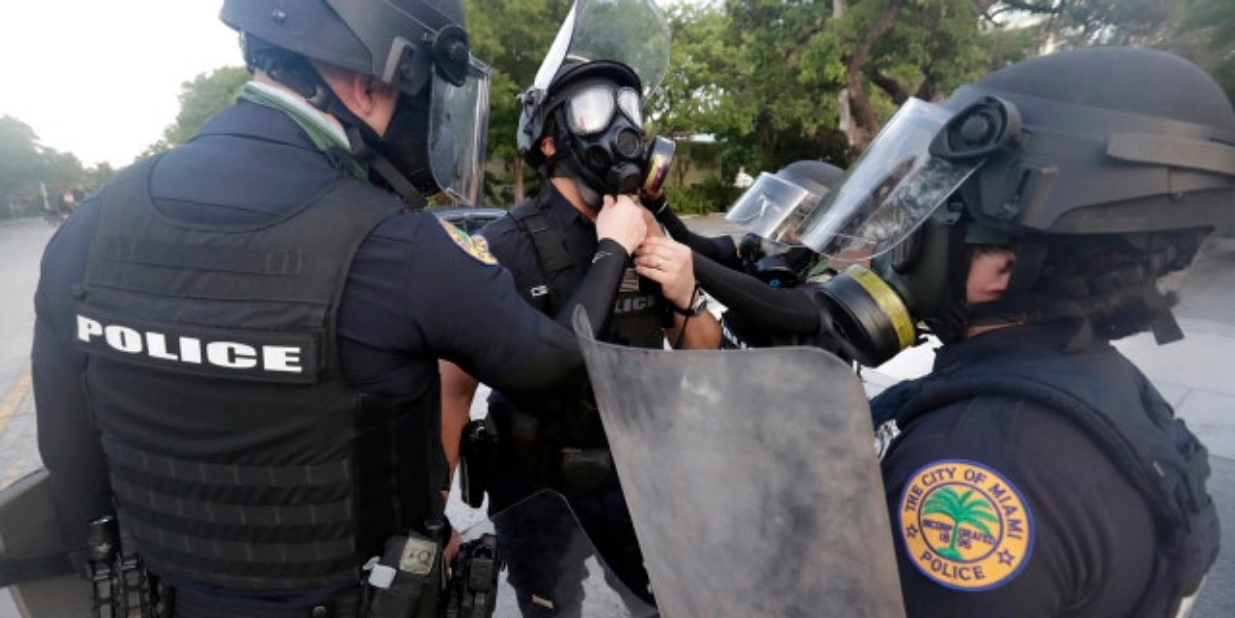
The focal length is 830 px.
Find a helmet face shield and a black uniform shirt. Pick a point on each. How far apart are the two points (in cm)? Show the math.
Helmet face shield: pixel (888, 188), depth ≈ 84.0 cm
Black uniform shirt: pixel (377, 304), depth ≈ 76.9 cm
Offset across the image ≈ 51.0 cm
Depth offset = 84.0 - 76.9 = 7.1 cm
Distance = √(offset across the image² + depth offset²) = √(51.0² + 7.1²) = 51.5 cm
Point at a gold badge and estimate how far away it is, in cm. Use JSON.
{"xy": [965, 526], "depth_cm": 59.2}
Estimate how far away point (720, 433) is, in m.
0.488
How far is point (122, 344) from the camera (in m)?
0.771
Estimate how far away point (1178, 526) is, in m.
0.601
